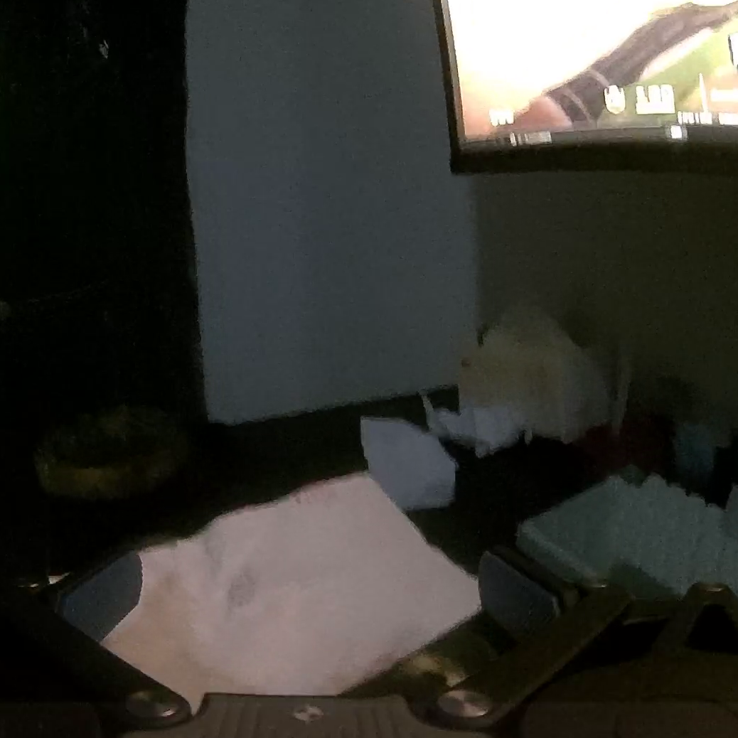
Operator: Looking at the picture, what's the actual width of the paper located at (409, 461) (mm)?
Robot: About 70 mm.
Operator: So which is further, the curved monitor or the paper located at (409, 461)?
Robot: The paper.
